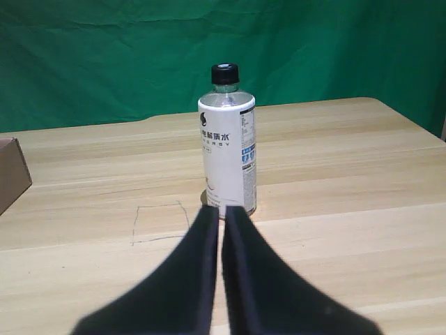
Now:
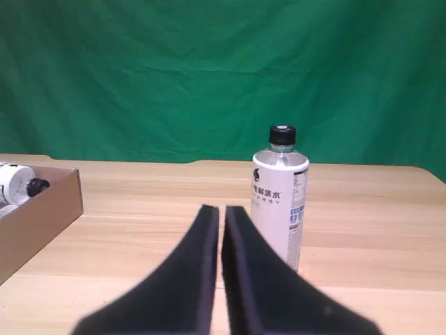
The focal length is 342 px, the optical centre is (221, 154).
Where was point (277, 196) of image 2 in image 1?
[226, 138]
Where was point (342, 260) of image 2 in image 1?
[298, 193]
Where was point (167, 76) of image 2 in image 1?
[104, 29]
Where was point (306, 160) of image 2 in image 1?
[252, 98]
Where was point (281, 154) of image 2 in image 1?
[226, 94]
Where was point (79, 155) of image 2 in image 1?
[23, 127]
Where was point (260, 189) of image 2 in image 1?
[208, 133]
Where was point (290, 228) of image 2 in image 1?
[243, 168]
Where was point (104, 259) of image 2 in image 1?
[59, 226]
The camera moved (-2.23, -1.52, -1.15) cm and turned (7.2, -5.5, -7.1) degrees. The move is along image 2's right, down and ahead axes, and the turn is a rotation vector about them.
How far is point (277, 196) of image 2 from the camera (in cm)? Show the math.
Same point in image 1: (226, 138)
Lens distortion: small
With the camera's turn undone = (226, 138) rotated by (-7.2, 5.5, 7.1) degrees = (258, 184)
Disparity in x = 258 - 277 = -19 px
Pixels from centre = 258 - 221 = 37 px
Depth = (focal length * move right - pixels from centre * move ahead) / disparity = (342 * (-2.23) - 37 * (-1.15)) / (-19) = (-762.66 - (-42.55)) / (-19) = -720.11 / (-19) = 37.9 cm
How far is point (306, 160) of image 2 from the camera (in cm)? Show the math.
Same point in image 1: (252, 98)
Lens distortion: small
With the camera's turn undone = (252, 98) rotated by (-7.2, 5.5, 7.1) degrees = (289, 147)
Disparity in x = 289 - 306 = -17 px
Pixels from centre = 289 - 221 = 68 px
Depth = (focal length * move right - pixels from centre * move ahead) / disparity = (342 * (-2.23) - 68 * (-1.15)) / (-17) = (-762.66 - (-78.2)) / (-17) = -684.46 / (-17) = 40.3 cm
